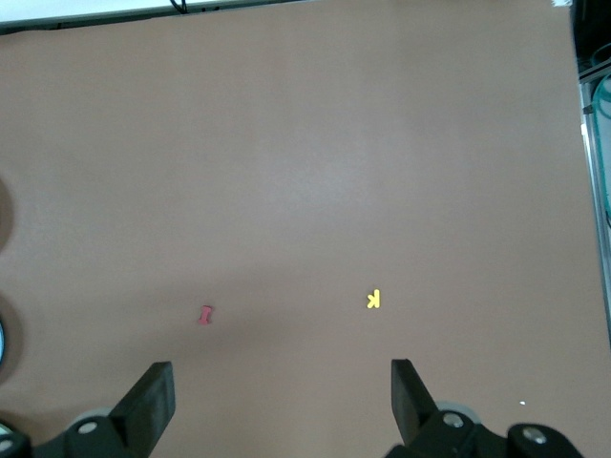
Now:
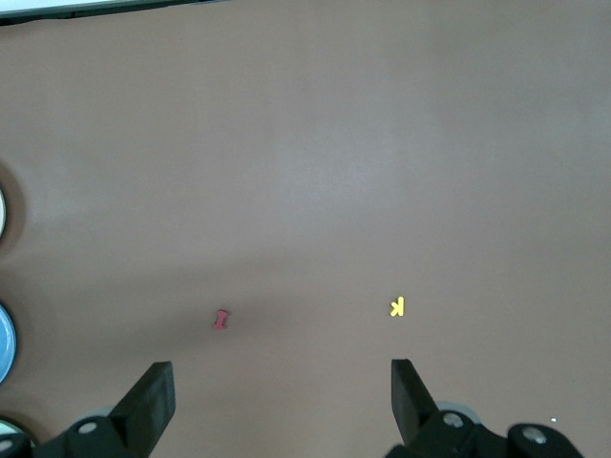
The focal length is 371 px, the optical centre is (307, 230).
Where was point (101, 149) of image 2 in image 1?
[88, 153]
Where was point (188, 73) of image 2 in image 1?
[171, 81]
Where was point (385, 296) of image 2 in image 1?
[362, 289]
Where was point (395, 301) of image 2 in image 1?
[371, 294]
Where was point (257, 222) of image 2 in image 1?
[239, 221]
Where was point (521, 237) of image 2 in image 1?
[488, 231]
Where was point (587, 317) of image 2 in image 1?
[550, 304]
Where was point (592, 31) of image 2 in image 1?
[544, 41]
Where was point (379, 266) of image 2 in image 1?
[356, 261]
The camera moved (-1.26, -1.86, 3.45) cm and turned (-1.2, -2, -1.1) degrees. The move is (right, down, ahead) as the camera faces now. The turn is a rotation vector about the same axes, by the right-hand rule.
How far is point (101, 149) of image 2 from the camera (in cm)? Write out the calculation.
In image 1: (88, 153)
Lens distortion: small
With the camera's turn undone = (88, 153) rotated by (1.2, 2, 1.1) degrees = (106, 142)
Shift in y = 142 - 149 = -7 px, too small to triangulate
Depth by eye ~ 59.8 cm
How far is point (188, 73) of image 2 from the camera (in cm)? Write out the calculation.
In image 1: (171, 81)
Lens distortion: small
With the camera's turn undone = (171, 81) rotated by (1.2, 2, 1.1) degrees = (187, 71)
Shift in y = 71 - 73 = -2 px, too small to triangulate
Depth by eye ~ 59.7 cm
